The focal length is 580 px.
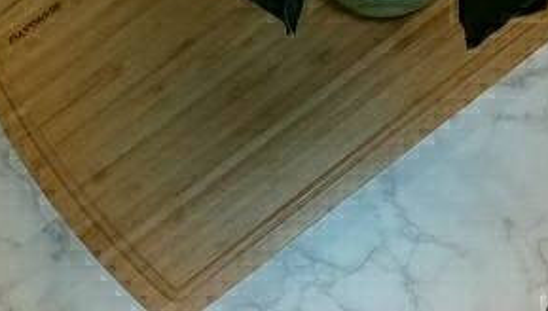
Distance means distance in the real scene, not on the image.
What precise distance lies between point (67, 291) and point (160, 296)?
0.254ft

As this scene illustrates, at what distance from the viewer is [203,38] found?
1.497 ft

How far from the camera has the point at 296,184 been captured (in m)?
0.44

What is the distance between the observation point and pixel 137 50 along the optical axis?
45.6 centimetres

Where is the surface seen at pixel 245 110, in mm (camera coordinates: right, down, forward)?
(-22, -34, 448)

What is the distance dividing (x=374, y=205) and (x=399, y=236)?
0.03 metres

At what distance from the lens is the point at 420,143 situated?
1.475 feet

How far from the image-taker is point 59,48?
0.46 metres

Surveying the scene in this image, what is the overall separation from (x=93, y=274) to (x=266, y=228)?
5.43 inches

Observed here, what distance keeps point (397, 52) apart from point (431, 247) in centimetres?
15.0

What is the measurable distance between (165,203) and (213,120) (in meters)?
0.07

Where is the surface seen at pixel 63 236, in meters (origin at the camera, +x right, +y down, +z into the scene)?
(-0.163, 0.062, 0.454)

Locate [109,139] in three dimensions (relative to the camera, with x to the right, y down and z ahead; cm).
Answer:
(-12.6, -1.2, 44.7)

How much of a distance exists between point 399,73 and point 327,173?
0.10m

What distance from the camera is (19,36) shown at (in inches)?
18.11

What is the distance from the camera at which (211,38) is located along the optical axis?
456mm

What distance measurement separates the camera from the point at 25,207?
18.00 inches

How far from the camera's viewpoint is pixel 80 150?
44.6cm
